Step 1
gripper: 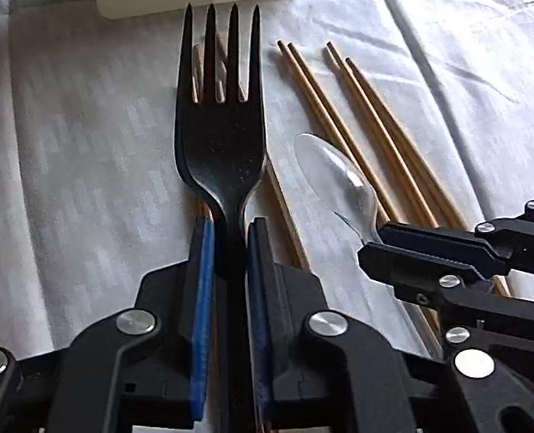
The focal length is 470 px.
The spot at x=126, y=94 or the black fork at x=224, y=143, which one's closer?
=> The black fork at x=224, y=143 is in front.
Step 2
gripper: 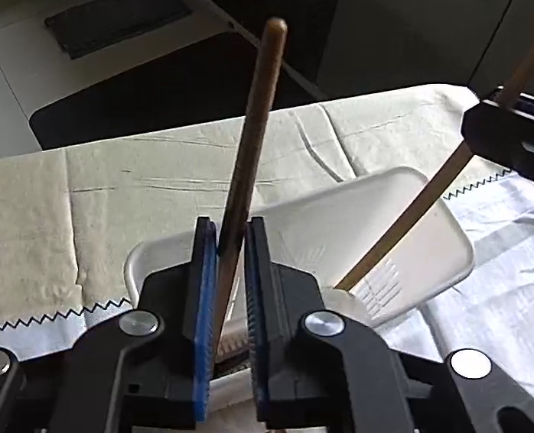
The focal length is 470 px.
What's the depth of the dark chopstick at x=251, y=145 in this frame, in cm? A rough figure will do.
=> Somewhere near 12cm.
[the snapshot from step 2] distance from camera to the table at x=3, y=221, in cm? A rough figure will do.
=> Around 33cm.
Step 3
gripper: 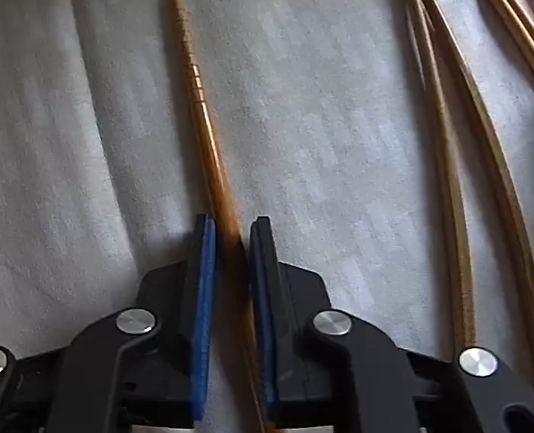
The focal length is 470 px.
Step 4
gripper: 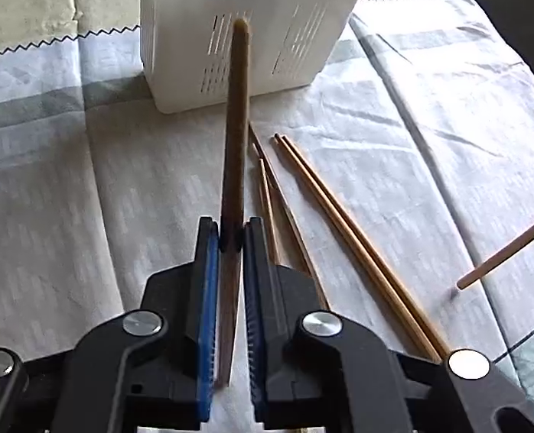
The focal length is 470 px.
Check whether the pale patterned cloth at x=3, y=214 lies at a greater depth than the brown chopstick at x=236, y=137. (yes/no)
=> Yes.
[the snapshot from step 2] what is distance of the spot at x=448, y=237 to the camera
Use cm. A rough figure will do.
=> Roughly 20cm.
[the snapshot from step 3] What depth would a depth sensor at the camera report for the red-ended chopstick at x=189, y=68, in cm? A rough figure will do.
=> The camera is 13cm from the red-ended chopstick at x=189, y=68.
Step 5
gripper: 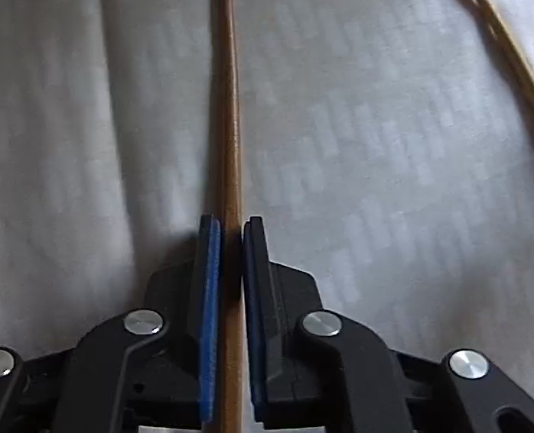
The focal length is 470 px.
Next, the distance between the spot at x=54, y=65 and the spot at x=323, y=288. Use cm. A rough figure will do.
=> Estimated: 10cm.
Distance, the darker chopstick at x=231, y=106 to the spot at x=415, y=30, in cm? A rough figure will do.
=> Around 7cm, point to point.
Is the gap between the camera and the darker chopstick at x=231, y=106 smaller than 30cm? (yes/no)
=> Yes.
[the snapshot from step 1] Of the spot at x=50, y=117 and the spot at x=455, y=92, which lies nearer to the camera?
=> The nearer one is the spot at x=50, y=117.
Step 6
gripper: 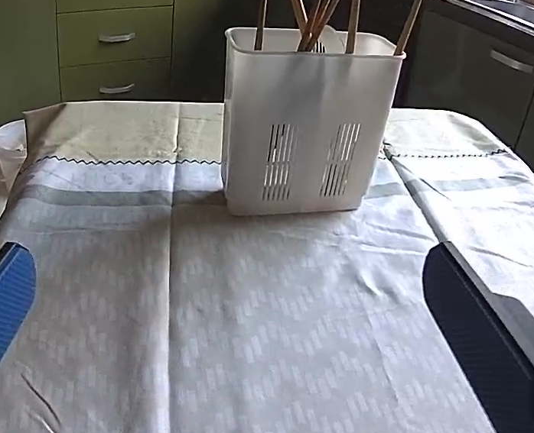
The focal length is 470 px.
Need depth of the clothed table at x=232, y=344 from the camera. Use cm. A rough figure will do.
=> The camera is 31cm from the clothed table at x=232, y=344.
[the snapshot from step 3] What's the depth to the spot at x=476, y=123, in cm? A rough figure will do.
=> Approximately 14cm.
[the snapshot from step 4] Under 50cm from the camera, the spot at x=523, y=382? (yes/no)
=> Yes.
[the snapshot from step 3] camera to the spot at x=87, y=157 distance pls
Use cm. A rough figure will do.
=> The depth is 13cm.
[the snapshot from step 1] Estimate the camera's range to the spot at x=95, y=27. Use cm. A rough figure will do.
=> 22cm.
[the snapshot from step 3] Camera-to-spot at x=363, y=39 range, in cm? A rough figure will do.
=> The depth is 14cm.
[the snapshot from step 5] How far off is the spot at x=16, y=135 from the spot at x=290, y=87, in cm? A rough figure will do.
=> Roughly 8cm in a straight line.
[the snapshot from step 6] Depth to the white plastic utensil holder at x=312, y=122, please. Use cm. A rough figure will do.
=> Its depth is about 37cm.
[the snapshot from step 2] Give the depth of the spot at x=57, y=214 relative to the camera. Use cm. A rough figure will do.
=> I'd estimate 35cm.
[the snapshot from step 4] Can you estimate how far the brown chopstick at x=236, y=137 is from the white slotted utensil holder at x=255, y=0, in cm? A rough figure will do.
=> Best guess: 16cm.
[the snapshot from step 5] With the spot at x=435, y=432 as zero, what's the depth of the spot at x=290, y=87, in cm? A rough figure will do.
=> Roughly 6cm farther from the camera.
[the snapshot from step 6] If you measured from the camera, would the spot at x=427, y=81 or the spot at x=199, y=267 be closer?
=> The spot at x=199, y=267, it seems.
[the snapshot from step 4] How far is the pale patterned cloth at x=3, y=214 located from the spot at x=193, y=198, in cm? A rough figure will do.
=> 12cm
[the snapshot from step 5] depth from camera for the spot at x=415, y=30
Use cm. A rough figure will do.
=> Looks like 14cm.
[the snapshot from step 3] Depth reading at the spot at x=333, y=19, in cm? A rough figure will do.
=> 14cm, roughly.
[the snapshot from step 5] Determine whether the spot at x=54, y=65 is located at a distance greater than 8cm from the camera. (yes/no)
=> Yes.
